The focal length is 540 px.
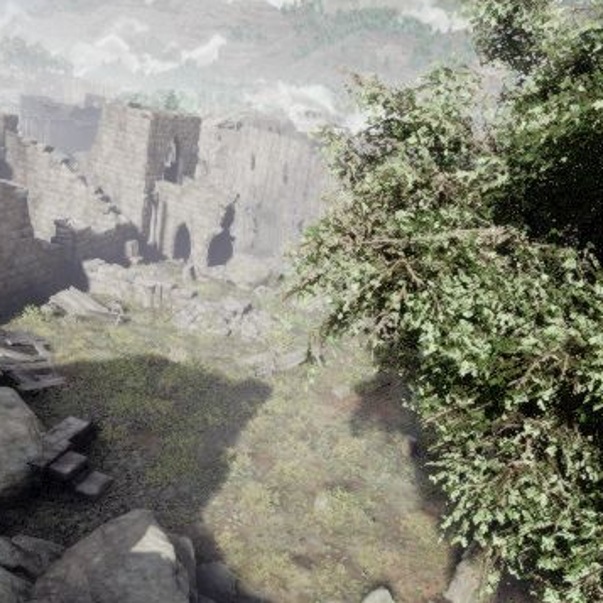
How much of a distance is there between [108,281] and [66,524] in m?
17.8

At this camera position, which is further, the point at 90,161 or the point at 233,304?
the point at 90,161

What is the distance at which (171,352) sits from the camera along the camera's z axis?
75.1 feet

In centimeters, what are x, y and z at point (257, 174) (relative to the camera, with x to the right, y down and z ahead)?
(-625, -1756, 7526)

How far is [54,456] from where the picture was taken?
47.5 feet

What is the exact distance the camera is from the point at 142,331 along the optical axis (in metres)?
25.3

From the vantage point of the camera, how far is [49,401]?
18617 millimetres

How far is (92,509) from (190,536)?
2.76 meters

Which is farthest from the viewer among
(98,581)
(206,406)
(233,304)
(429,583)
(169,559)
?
(233,304)

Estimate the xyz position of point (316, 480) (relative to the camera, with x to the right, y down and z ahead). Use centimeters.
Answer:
(43, 545, 1636)

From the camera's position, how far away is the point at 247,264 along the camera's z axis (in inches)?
1363

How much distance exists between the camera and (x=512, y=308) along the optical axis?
7.38 m

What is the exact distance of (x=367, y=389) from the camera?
22.1m

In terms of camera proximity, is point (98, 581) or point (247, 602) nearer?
point (98, 581)

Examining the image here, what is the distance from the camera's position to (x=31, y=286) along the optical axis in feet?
87.7

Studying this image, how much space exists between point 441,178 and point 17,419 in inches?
518

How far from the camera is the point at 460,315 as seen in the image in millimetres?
7412

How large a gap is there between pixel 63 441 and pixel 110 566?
563 centimetres

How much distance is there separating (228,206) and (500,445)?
109 feet

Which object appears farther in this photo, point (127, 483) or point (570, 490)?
point (127, 483)

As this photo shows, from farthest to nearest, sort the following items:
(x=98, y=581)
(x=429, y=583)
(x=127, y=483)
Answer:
(x=127, y=483) > (x=429, y=583) > (x=98, y=581)

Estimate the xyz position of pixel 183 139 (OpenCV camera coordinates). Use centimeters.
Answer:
(-880, -1194, 3976)

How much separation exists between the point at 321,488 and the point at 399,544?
2.84 meters
